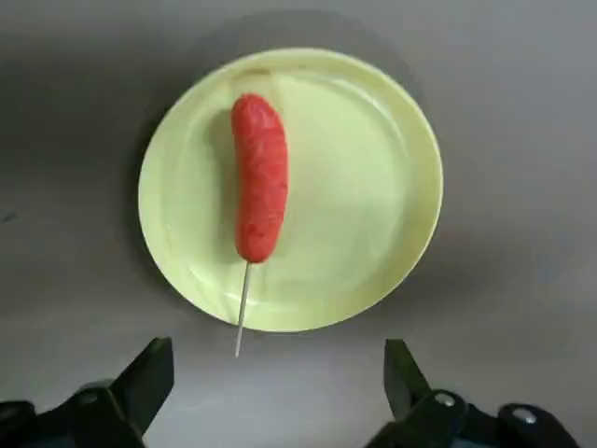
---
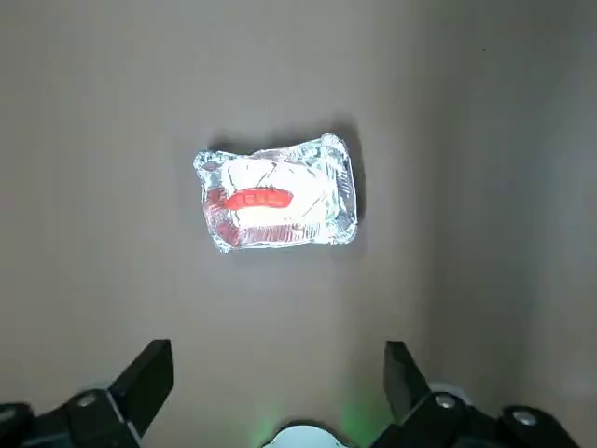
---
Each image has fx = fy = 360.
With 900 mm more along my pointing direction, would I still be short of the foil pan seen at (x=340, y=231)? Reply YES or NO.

NO

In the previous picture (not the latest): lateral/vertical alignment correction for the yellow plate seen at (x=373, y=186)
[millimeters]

Right: 55 mm, up: 67 mm

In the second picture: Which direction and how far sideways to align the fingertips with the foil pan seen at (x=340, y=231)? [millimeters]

Right: 61 mm

